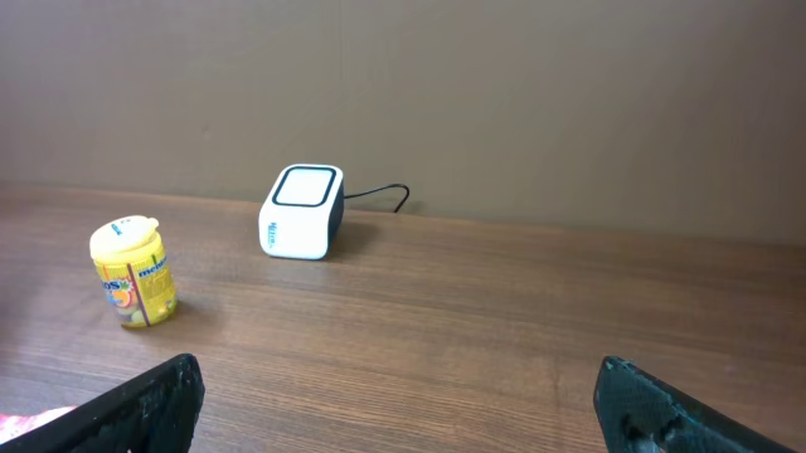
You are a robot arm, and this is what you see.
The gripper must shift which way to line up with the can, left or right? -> left
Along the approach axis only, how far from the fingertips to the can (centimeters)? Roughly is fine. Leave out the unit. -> 25
